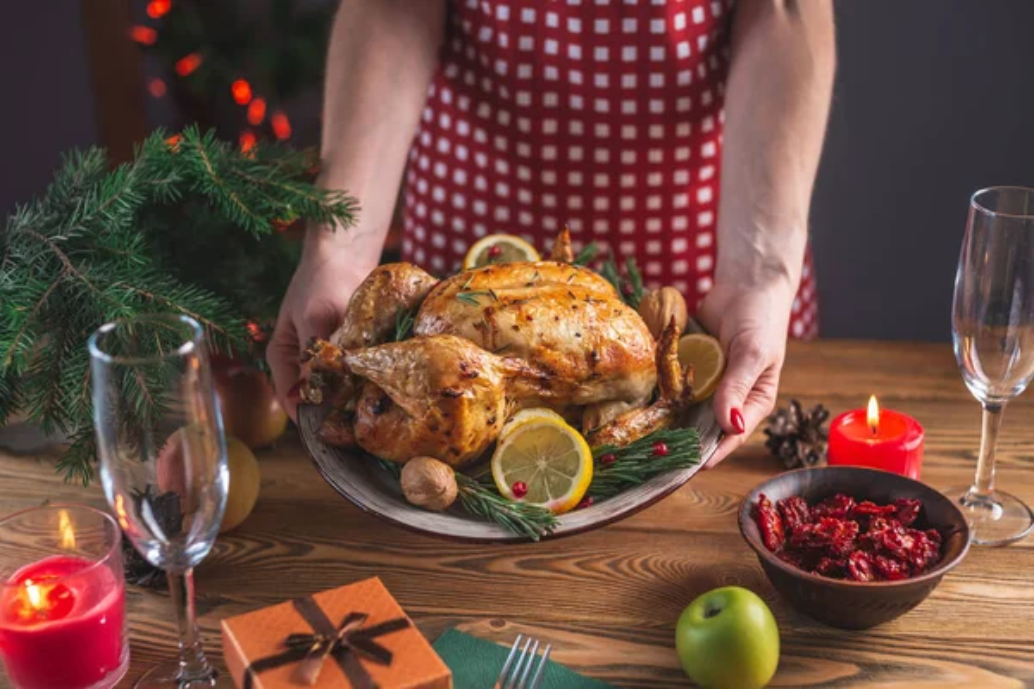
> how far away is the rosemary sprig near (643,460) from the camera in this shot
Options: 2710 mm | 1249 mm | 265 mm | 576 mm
1249 mm
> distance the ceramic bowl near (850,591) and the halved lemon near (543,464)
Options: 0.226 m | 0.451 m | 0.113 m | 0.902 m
0.226 m
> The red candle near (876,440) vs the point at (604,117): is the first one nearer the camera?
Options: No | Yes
Yes
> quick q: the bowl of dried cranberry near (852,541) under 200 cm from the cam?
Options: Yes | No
Yes
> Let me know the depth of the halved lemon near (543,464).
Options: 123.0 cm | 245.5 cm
123.0 cm
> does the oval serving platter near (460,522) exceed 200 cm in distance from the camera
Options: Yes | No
No
